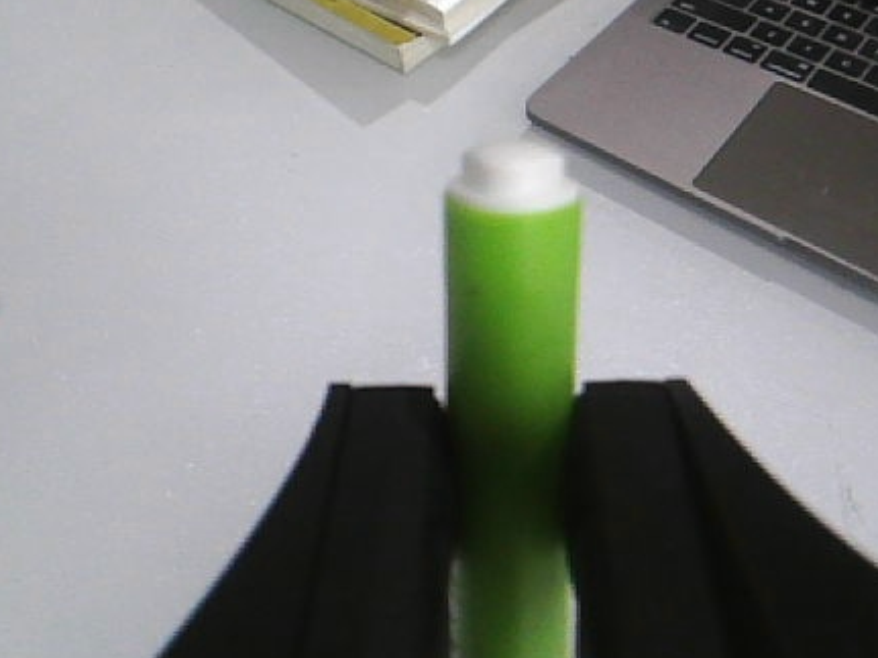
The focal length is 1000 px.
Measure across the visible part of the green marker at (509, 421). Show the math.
Real size ≈ 1.3 cm
Opposite edges: (451, 421), (567, 421)
Apparent size = 567 − 451 = 116 px
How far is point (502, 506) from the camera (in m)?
0.11
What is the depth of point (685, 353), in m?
0.36
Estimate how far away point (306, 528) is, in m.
0.09
